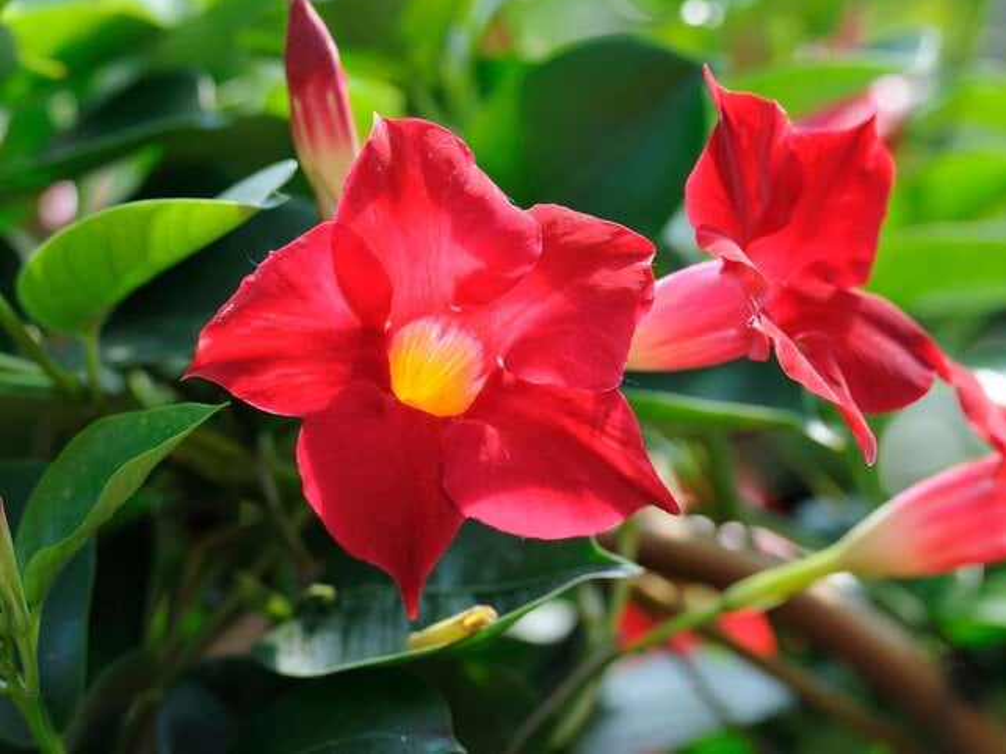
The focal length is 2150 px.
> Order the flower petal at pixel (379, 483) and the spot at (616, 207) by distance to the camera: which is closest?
The nearer one is the flower petal at pixel (379, 483).
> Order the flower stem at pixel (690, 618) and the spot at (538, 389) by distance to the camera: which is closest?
The nearer one is the spot at (538, 389).
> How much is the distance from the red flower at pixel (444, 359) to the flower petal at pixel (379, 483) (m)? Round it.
Roughly 0.03 meters in a straight line.
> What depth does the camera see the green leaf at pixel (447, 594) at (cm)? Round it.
About 34 centimeters.
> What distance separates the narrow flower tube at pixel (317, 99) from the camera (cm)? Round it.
It's 33 centimeters away.
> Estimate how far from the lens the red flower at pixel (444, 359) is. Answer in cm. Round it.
It's 32 centimeters away.
